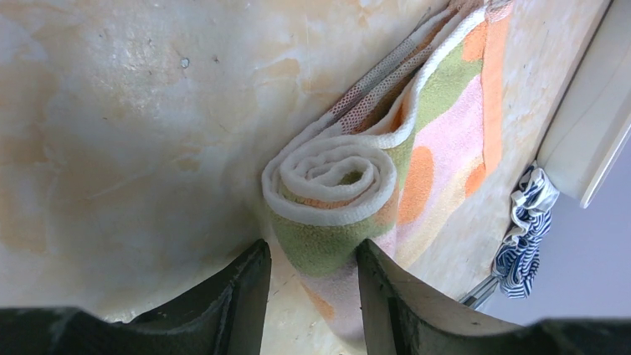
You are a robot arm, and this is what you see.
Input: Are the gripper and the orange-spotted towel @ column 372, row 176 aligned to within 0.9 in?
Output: No
